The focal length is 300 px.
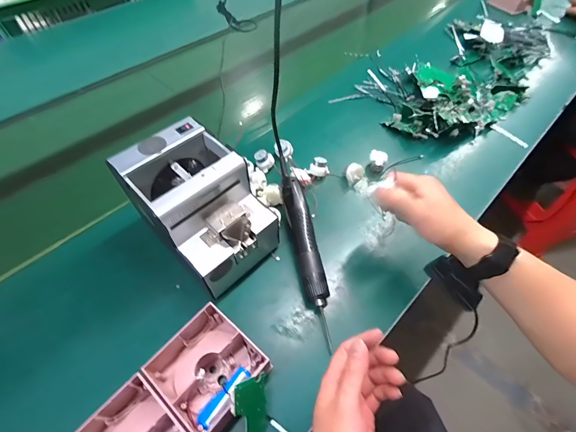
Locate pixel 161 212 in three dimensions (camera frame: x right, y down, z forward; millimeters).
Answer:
(-139, -4, 334)

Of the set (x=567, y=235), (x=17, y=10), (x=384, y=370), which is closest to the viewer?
(x=384, y=370)

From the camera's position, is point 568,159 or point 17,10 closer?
point 17,10

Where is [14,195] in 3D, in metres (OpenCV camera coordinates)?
(-0.517, -0.039, 0.576)

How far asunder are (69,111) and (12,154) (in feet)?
0.52

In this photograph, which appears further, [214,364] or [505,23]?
[505,23]

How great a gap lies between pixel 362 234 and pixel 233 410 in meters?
0.30

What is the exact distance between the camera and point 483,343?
1025 millimetres

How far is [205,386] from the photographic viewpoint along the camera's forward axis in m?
0.35

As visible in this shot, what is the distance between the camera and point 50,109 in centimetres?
68.6

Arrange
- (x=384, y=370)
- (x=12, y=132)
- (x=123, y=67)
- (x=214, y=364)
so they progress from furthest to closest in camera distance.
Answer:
1. (x=123, y=67)
2. (x=12, y=132)
3. (x=214, y=364)
4. (x=384, y=370)

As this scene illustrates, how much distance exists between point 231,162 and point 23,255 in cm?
43.1

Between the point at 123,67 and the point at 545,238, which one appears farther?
the point at 545,238

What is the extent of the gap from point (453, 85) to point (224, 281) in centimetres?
57.6

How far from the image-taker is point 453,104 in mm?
618

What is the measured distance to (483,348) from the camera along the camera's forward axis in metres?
1.02

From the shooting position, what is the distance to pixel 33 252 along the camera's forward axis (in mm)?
539

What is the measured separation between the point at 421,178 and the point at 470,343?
94.7 cm

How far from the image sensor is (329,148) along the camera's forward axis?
2.895 ft

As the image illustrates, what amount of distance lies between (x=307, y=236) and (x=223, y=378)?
211 millimetres

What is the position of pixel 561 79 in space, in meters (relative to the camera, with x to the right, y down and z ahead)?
(0.692, -0.346, 0.770)

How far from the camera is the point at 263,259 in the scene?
45.7 centimetres

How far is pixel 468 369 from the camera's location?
1034 millimetres
